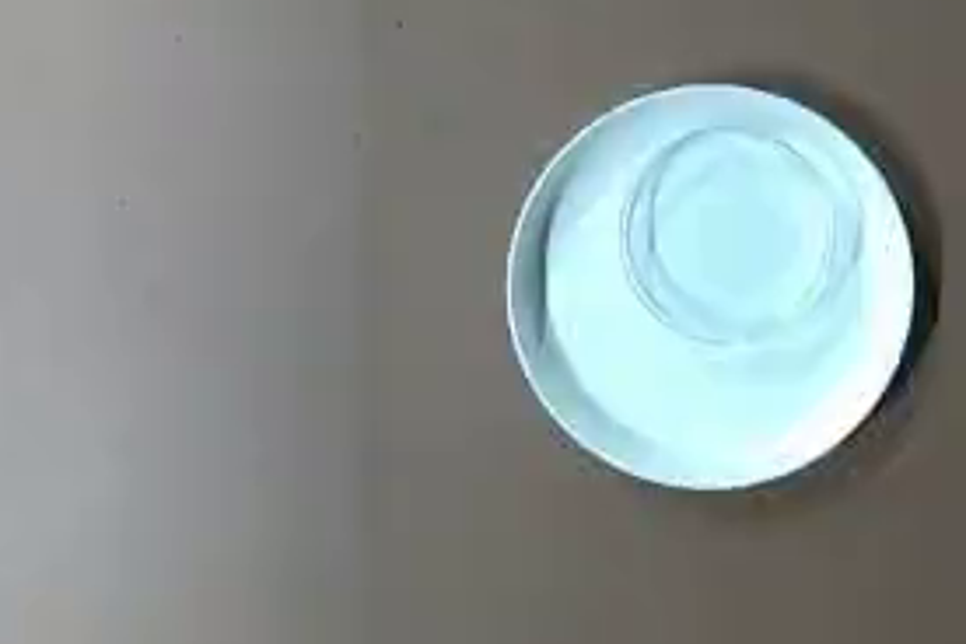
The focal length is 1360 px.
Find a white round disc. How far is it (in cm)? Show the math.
Position in the image: (712, 246)
Opposite edges: (509, 287), (915, 287)
Size in the image = 915 − 509 = 406 px
True size ≈ 18.5 cm
Depth = focal length × true size ÷ size in the image = 1360 × 18.5 ÷ 406 = 62.0 cm
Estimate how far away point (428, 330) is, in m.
0.640
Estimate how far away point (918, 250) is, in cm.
62.8
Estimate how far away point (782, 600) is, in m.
0.650
